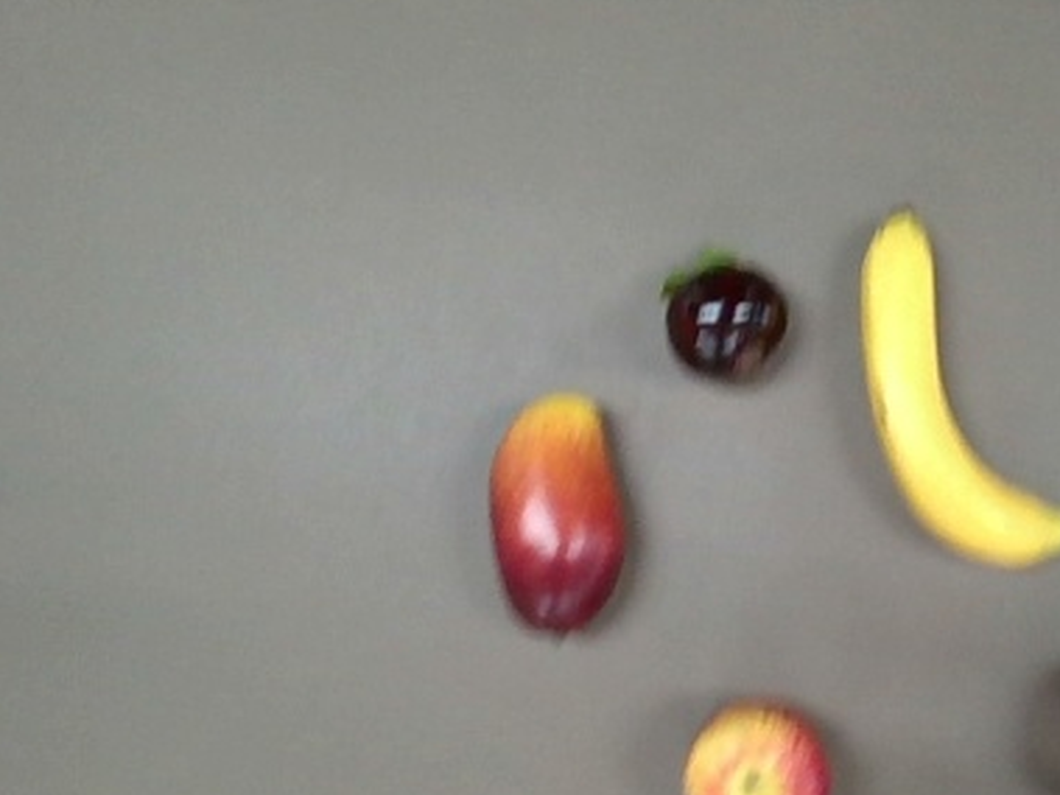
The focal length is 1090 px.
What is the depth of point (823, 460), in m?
0.57
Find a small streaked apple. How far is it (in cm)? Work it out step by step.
Position in the image: (759, 779)
Edge pixels: (683, 781), (829, 781)
Size in the image = 829 - 683 = 146 px
Actual size ~ 6.9 cm
Depth = focal length * actual size / size in the image = 1090 * 6.9 / 146 = 51.5 cm
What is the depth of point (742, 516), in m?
0.57
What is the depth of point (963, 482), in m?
0.52
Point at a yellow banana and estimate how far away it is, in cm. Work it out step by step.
Position in the image: (938, 418)
Edge pixels: (861, 280), (1042, 560)
Size in the image = sqrt((1042 - 861)**2 + (560 - 280)**2) = 333 px
Actual size ~ 16.4 cm
Depth = focal length * actual size / size in the image = 1090 * 16.4 / 333 = 53.7 cm
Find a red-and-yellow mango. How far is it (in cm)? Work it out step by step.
Position in the image: (560, 508)
Edge pixels: (543, 399), (572, 630)
Size in the image = sqrt((572 - 543)**2 + (630 - 399)**2) = 233 px
Actual size ~ 11.6 cm
Depth = focal length * actual size / size in the image = 1090 * 11.6 / 233 = 54.3 cm
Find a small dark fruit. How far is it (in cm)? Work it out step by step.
Position in the image: (728, 323)
Edge pixels: (683, 362), (768, 277)
Size in the image = sqrt((768 - 683)**2 + (362 - 277)**2) = 120 px
Actual size ~ 5.8 cm
Depth = focal length * actual size / size in the image = 1090 * 5.8 / 120 = 52.7 cm
